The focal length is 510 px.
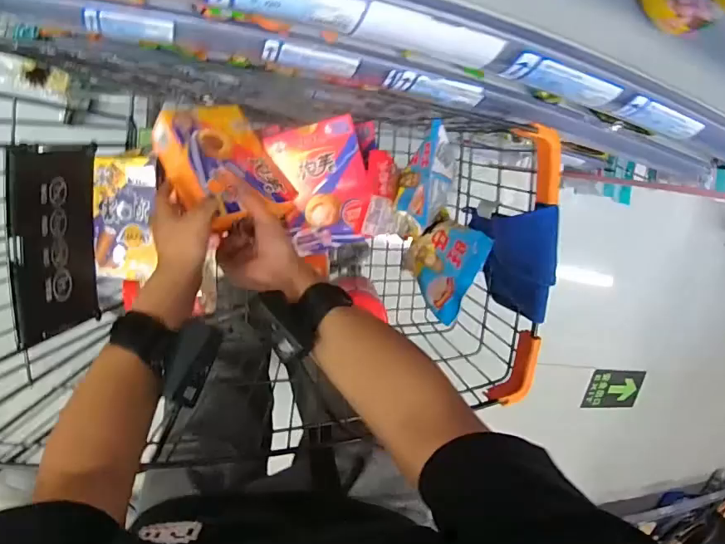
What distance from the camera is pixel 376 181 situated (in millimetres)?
638

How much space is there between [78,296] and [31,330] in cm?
9.3

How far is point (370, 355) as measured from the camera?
44.6 centimetres

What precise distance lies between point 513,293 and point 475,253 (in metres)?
0.075

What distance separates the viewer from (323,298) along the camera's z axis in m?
0.485

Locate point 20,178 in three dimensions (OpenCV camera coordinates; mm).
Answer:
(-375, -91, 466)

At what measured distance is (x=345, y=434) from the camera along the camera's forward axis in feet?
2.111

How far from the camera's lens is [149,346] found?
0.393m

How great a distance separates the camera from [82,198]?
584 millimetres

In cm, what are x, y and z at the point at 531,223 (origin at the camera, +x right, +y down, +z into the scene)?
(18.5, -4.8, 53.7)

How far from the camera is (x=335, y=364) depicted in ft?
1.491

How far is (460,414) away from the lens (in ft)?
1.270

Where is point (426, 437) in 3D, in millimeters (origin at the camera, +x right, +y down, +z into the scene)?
(50, 128, 378)

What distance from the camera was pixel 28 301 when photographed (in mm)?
501
